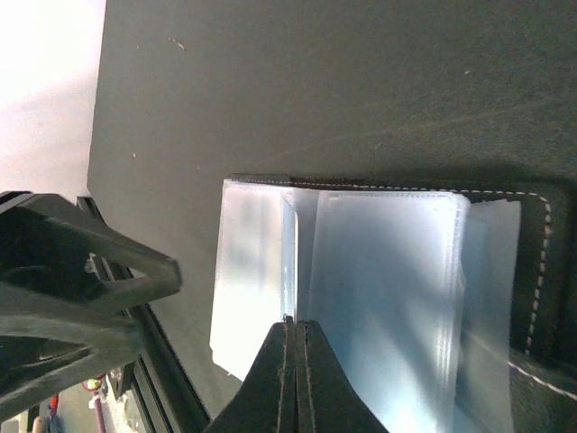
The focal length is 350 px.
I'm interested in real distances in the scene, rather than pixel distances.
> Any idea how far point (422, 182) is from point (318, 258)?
Close to 4.5 centimetres.
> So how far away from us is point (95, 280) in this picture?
Its depth is about 18.3 centimetres.
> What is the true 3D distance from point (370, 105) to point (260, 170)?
I'd say 7.2 centimetres.
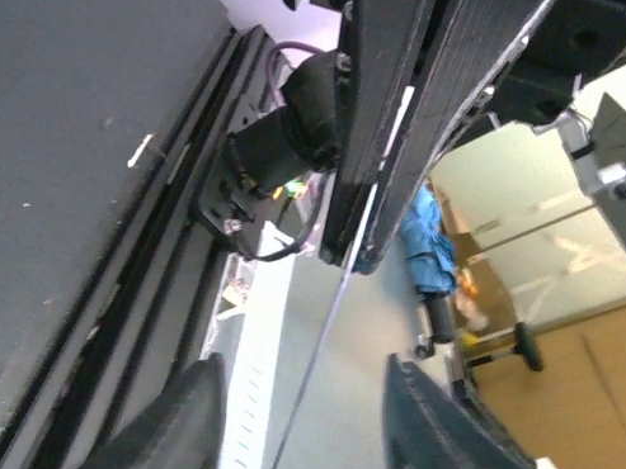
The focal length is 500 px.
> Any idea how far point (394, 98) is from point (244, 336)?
Close to 29.2 centimetres.
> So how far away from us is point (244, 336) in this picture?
Its depth is about 36.6 centimetres.
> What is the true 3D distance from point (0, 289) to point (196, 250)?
I'd say 14.7 centimetres.
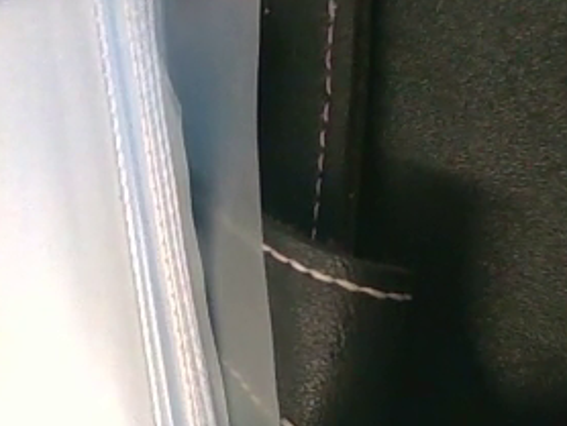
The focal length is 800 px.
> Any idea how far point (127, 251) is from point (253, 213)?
Close to 1.7 centimetres.
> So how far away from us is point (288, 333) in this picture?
Its depth is about 8.2 centimetres.
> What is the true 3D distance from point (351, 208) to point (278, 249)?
I'd say 1.3 centimetres.
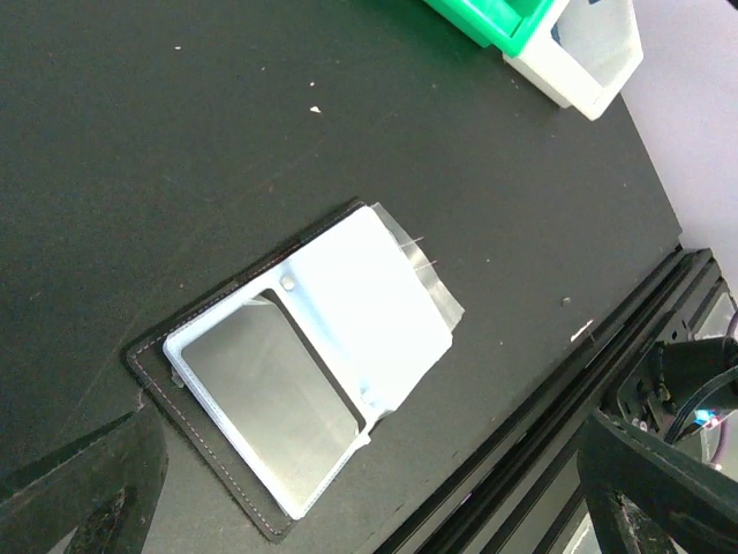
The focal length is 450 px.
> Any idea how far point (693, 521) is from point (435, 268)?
Close to 23.7 centimetres.
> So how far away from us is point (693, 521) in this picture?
Its depth is about 6.2 centimetres.
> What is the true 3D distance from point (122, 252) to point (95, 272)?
I'd say 1.4 centimetres.
